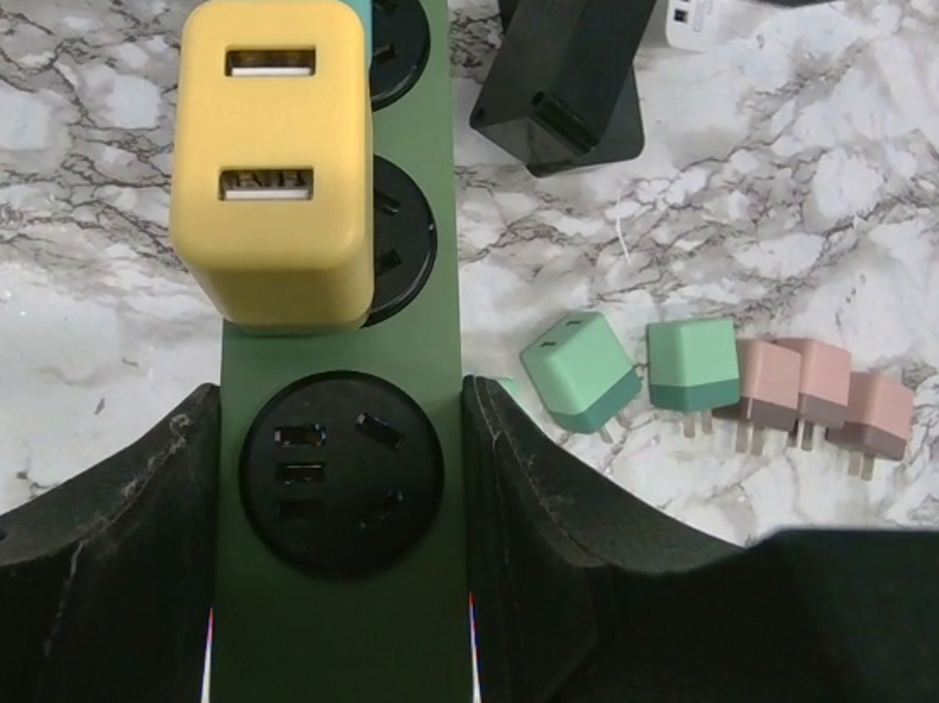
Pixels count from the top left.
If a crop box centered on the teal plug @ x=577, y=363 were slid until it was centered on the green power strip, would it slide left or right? Left
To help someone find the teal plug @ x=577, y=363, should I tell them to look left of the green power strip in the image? No
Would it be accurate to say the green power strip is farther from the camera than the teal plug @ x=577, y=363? No
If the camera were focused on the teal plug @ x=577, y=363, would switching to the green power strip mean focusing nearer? Yes
